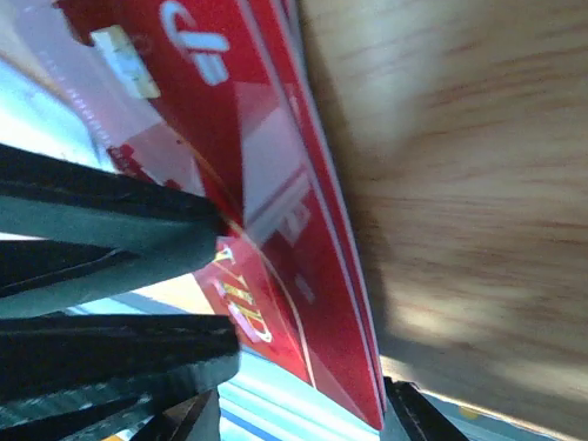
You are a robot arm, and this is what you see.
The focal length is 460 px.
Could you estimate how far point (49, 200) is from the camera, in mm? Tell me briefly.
From where the picture was taken, point (49, 200) is about 65 millimeters away.
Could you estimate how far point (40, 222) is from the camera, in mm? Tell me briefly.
From where the picture was taken, point (40, 222) is about 68 millimeters away.
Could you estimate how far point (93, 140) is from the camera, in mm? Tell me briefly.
From where the picture was taken, point (93, 140) is about 99 millimeters away.
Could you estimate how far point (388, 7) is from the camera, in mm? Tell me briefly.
From where the picture was taken, point (388, 7) is about 42 millimeters away.
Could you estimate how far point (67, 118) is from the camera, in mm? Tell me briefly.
From where the picture was taken, point (67, 118) is about 99 millimeters away.
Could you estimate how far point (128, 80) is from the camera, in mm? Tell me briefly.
From where the picture was taken, point (128, 80) is about 73 millimeters away.
